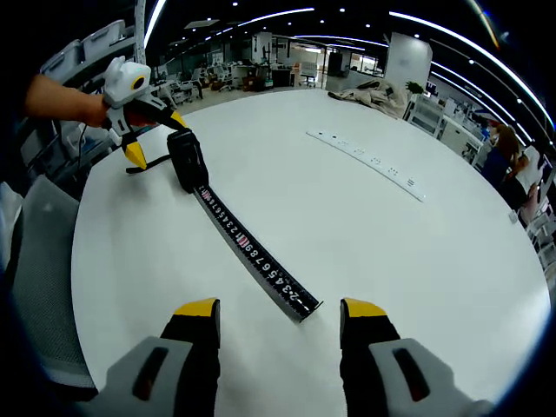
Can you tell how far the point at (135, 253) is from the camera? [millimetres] 184 mm, roughly.
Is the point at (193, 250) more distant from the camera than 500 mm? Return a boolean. False
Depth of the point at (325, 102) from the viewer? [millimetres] It's about 634 mm away.
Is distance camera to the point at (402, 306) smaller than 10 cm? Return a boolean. False
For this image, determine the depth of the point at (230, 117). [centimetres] Looks like 48 cm.
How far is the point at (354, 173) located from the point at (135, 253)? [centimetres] The distance is about 37 cm.
